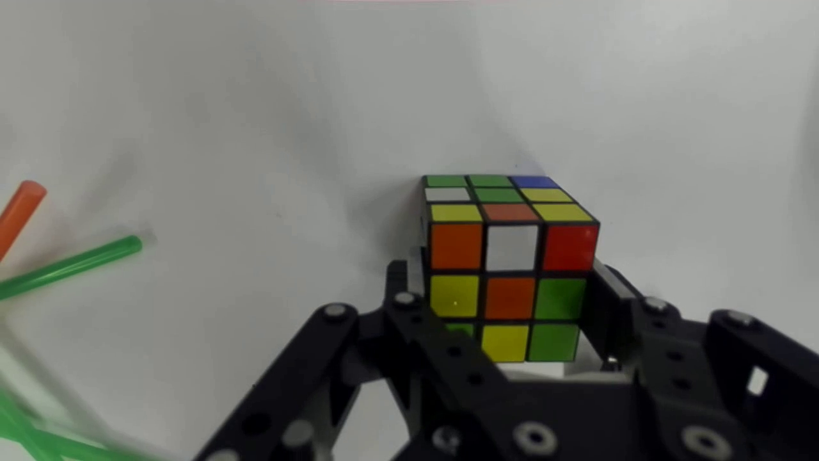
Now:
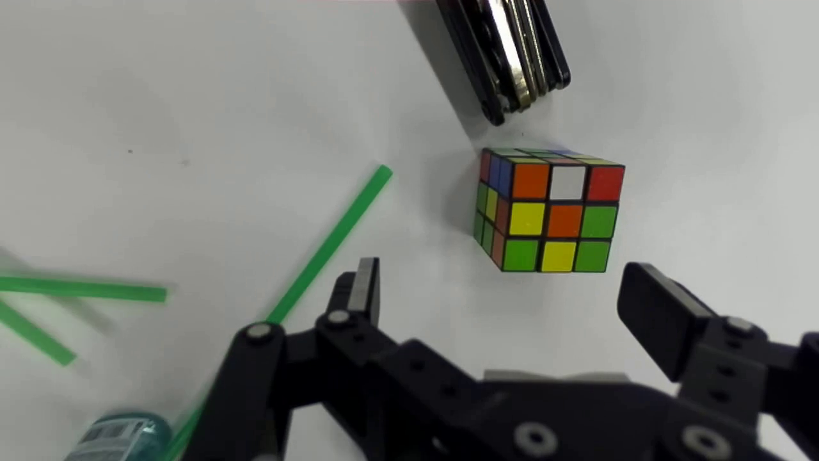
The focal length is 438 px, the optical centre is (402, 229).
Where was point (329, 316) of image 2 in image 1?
on the gripper
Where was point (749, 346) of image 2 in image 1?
on the gripper
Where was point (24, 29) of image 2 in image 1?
[201, 270]
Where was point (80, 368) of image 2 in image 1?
out of view
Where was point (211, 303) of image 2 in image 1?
out of view
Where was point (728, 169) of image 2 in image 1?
out of view
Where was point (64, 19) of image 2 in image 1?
[244, 275]
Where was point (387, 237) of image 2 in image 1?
out of view
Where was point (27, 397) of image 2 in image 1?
out of view
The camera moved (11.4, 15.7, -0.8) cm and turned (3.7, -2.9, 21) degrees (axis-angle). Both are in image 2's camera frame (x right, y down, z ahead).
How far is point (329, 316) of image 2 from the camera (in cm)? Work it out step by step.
In image 1: it moves with the camera, so can't triangulate
Depth by eye ≈ 11.6 cm
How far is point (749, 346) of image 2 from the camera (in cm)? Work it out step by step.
In image 1: it moves with the camera, so can't triangulate
Depth by eye ≈ 10.7 cm
